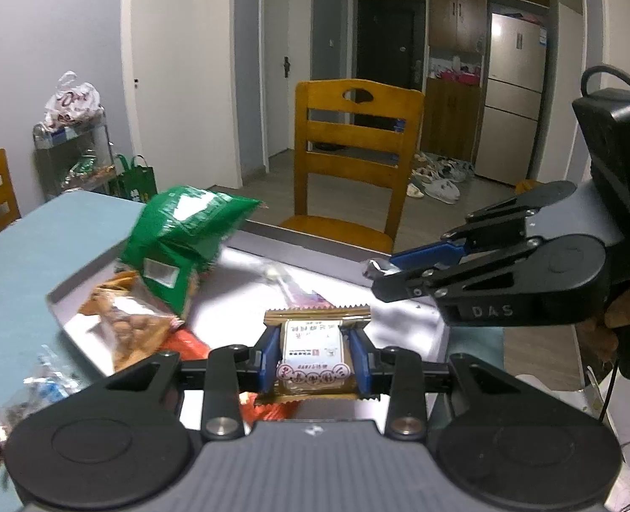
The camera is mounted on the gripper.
**Question:** Distance from camera to pixel (471,184) minus distance to the gold-wrapped snack bar @ (317,353): what is it? No need to be exact. Spell it out.
**Answer:** Two hundred fifty-three centimetres

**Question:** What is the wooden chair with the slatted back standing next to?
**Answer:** It is standing next to the table, just beyond the white tray.

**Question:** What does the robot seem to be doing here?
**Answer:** Picking up packaged snacks

**Question:** Is pixel (258,116) nearer the camera than pixel (80,221) is? Reply YES or NO.
**Answer:** NO

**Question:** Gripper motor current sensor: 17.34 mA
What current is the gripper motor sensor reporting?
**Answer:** 17.34 mA

**Question:** How far does pixel (265,119) sit from the gold-wrapped snack bar @ (317,353)? No need to be exact. Spell it out.
**Answer:** Two hundred sixty-eight centimetres

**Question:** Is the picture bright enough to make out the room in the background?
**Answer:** Yes, the room is lit well enough to see the furniture and doors behind the table.

**Question:** How far does the camera sit from pixel (290,196)? No need to be exact. Spell it out.
**Answer:** Two hundred twenty-seven centimetres

